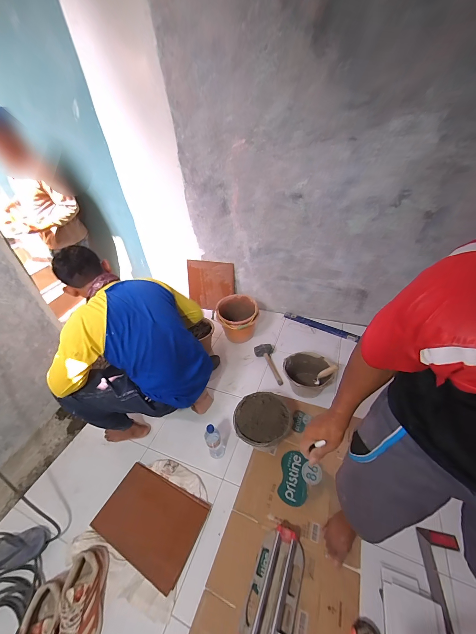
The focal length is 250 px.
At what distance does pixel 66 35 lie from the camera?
1.405 metres

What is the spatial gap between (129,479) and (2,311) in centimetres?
94.1

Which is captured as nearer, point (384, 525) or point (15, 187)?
point (384, 525)

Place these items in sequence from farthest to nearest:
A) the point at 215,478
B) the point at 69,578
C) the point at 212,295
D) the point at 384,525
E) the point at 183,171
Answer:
the point at 212,295 → the point at 183,171 → the point at 215,478 → the point at 69,578 → the point at 384,525

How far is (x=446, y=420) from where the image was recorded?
1.360 ft

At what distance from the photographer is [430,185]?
1201 mm

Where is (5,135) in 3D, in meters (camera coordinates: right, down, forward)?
(-1.501, -1.170, 1.608)

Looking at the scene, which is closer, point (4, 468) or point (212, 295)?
point (4, 468)

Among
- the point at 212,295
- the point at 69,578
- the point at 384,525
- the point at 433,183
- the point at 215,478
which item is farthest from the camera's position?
the point at 212,295

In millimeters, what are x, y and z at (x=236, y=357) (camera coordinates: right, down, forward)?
(-8, 259, 1611)

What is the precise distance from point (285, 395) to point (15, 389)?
1.359m

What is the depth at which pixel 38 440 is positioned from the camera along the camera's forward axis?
4.387 feet

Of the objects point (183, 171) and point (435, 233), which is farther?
point (183, 171)

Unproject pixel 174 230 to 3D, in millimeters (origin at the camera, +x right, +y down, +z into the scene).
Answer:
(-486, -662, 1903)

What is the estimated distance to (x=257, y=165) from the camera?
1404mm

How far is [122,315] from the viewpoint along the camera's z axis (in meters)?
0.923

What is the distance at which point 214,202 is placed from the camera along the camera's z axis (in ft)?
5.290

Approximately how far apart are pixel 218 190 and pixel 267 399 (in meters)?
1.271

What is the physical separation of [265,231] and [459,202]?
0.960 metres

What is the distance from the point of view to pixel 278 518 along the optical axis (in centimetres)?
94.1

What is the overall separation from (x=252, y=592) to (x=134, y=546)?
43.2 cm

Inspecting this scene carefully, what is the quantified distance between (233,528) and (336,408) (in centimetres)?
75.6

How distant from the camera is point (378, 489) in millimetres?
546
